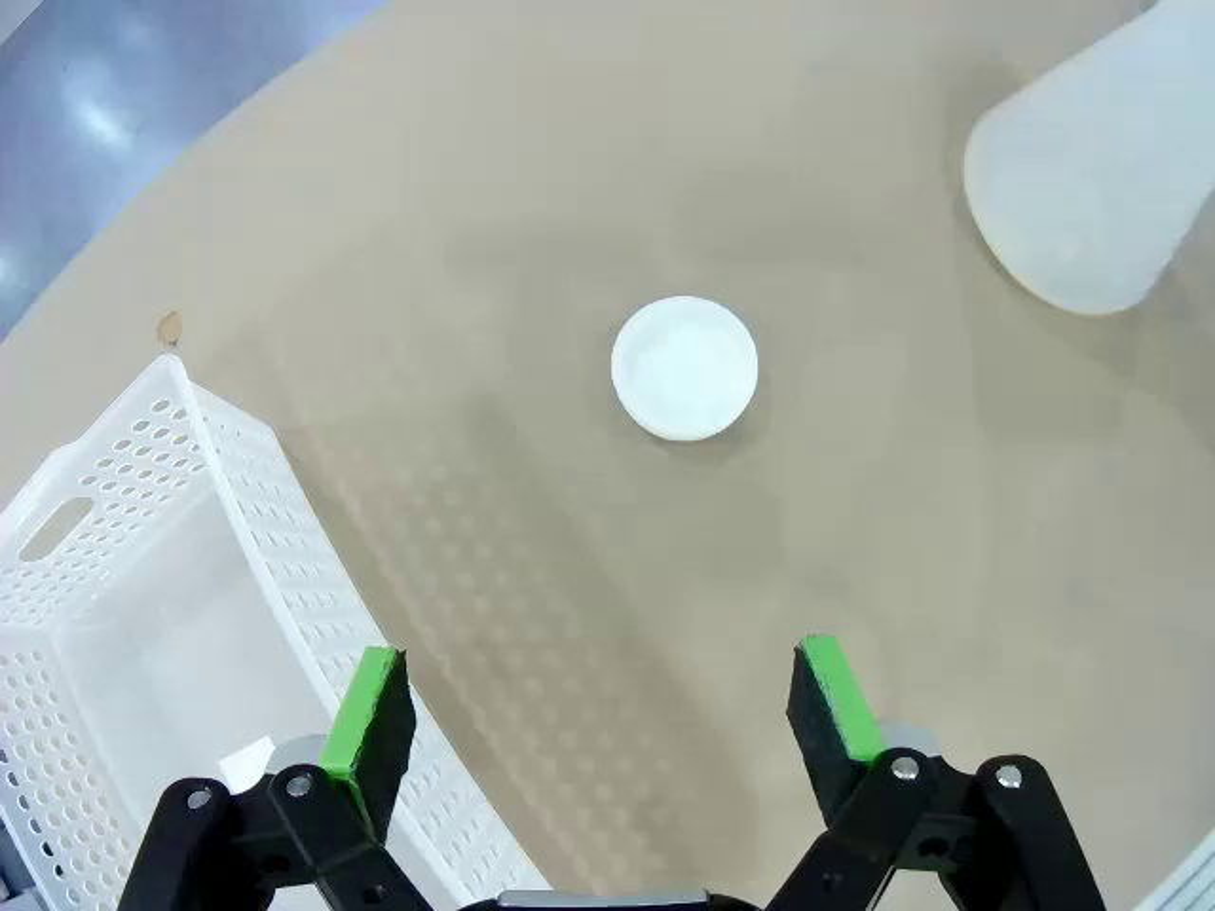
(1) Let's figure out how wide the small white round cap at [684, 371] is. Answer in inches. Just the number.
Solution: 2.1
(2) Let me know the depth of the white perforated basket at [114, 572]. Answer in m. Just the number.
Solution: 0.267
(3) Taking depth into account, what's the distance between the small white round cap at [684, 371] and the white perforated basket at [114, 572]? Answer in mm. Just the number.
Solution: 276
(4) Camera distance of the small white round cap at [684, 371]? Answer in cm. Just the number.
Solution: 24.9
